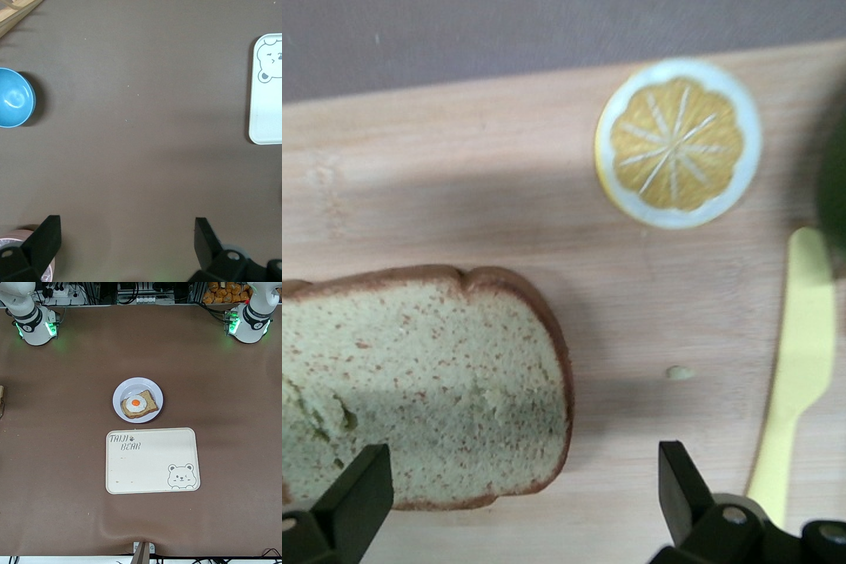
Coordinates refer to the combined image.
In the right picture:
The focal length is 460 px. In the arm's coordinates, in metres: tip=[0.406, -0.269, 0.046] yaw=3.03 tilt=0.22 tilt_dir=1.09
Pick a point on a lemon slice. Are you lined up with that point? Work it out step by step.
Lemon slice: pixel (680, 140)
Going straight down, the gripper lands at: (533, 409)
Error right in the picture ≈ 0.054 m
Error up in the picture ≈ 0.106 m
Picture right, in the arm's axes = (cos(yaw), sin(yaw)) = (cos(3.03), sin(3.03)) = (-0.994, 0.111)
Picture up, in the arm's axes = (-sin(yaw), cos(yaw)) = (-0.111, -0.994)
Move = error right * picture right + error up * picture up = 0.054 * (-0.994, 0.111) + 0.106 * (-0.111, -0.994) = (-0.065, -0.099) m
Target = tip + move = (0.406, -0.269) + (-0.065, -0.099) = (0.341, -0.368) m
Distance to move = sqrt((-0.065)^2 + (-0.099)^2) = 0.118 m
Lined up (within 0.02 m)? 0.118 >= 0.02, so no
